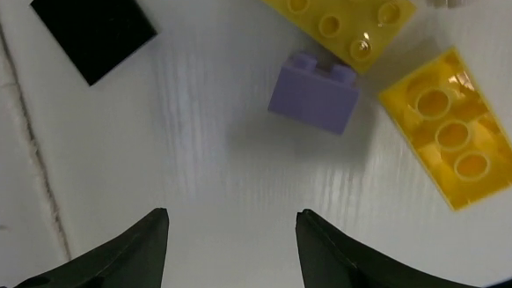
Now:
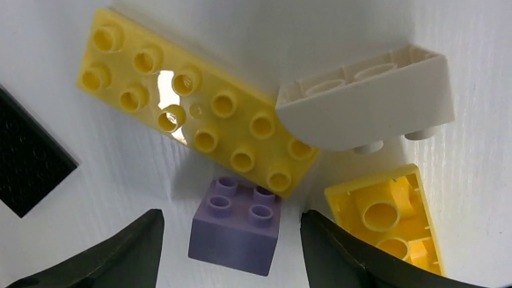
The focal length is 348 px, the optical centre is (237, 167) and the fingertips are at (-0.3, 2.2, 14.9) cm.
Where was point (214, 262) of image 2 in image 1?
[292, 115]
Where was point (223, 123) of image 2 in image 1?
out of view
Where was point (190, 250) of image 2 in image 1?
[271, 102]
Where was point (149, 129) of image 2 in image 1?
out of view
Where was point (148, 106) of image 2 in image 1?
out of view
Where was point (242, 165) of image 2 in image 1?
[329, 30]
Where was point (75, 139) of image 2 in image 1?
[161, 4]
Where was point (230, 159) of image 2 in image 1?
[319, 24]
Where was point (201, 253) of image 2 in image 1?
[283, 104]
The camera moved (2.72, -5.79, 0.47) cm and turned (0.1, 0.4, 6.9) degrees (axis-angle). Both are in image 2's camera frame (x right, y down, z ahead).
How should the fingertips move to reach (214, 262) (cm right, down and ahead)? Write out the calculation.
Match in image 1: (292, 115)
Lens distortion: small
With the camera's turn undone = (292, 115) rotated by (-0.1, -0.4, -6.9) degrees = (283, 110)
Parallax in y = 110 - 262 = -152 px
Pixels from centre = 110 - 167 = -57 px
Depth = (focal length × move down - pixels from centre × move ahead) / parallax = (348 × (-5.79) - (-57) × 0.47) / (-152) = (-2014.92 - (-26.79)) / (-152) = -1988.13 / (-152) = 13.1 cm
Right of the camera = (x - centre x) × depth / focal length = (214 - 237) × 13.1 / 348 = -0.9 cm
Down from the camera = (y - centre y) × depth / focal length = (262 - 167) × 13.1 / 348 = 3.6 cm
From the fingertips = (right, down, depth) - fingertips = (-0.9, 3.6, 13.1) - (-0.3, 2.2, 14.9) = (-0.6, 1.4, -1.8) cm
Between the fingers? yes
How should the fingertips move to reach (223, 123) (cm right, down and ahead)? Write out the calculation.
Match in image 1: out of view, so can't triangulate
Estimated depth ≈ 13.0 cm
Right of the camera = (x - centre x) × depth / focal length = (223 - 237) × 13.0 / 348 = -0.5 cm
Down from the camera = (y - centre y) × depth / focal length = (123 - 167) × 13.0 / 348 = -1.6 cm
From the fingertips = (right, down, depth) - fingertips = (-0.5, -1.6, 13.0) - (-0.3, 2.2, 14.9) = (-0.2, -3.8, -1.9) cm
Between the fingers? no
